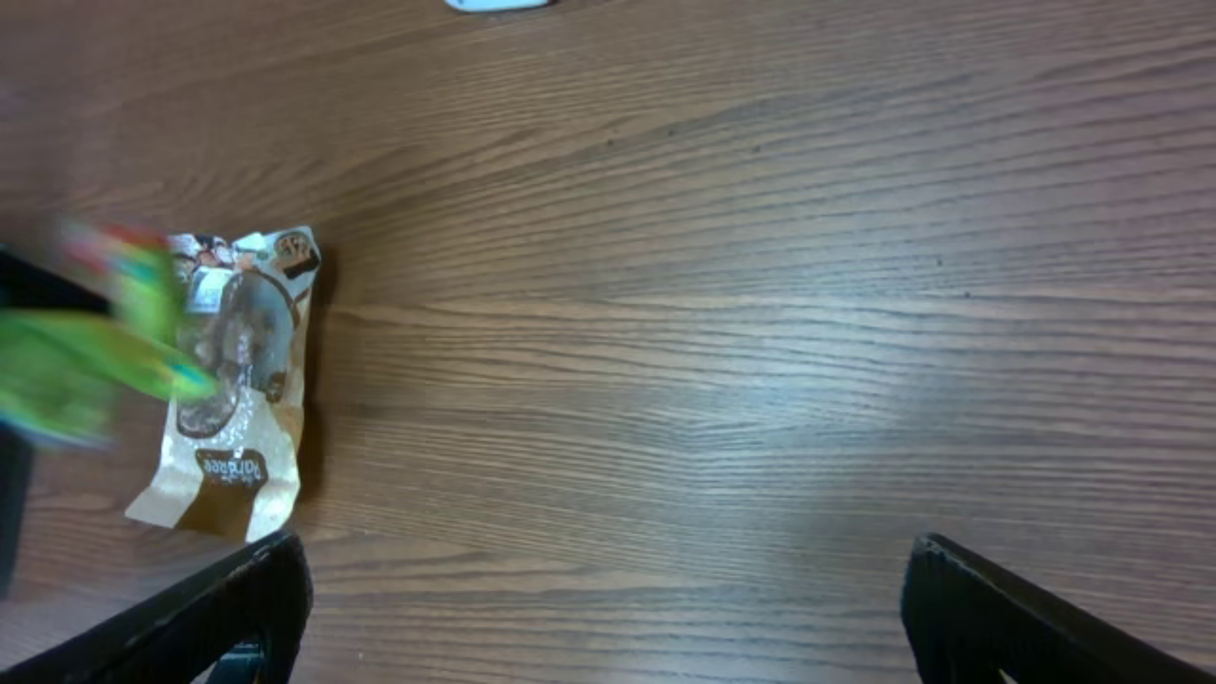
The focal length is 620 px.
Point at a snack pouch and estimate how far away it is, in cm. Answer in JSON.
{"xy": [221, 491], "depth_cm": 46.4}
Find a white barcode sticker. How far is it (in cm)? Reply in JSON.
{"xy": [209, 282], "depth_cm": 46.5}
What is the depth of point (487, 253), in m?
0.423
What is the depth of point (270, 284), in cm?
44.9
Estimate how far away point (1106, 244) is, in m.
0.299
